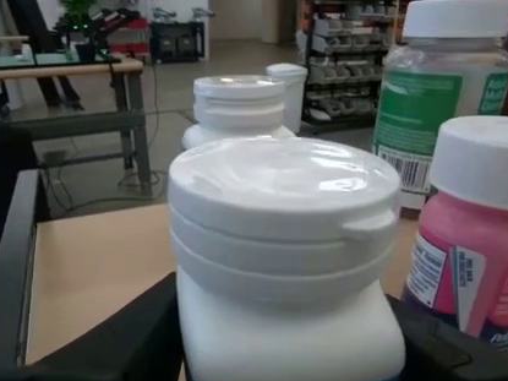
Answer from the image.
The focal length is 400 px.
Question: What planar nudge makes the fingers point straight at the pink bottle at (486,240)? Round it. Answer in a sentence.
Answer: The move is 6 centimeters right and 1 centimeter up.

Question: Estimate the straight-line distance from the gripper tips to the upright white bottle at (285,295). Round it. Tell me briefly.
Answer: Roughly 5 centimeters.

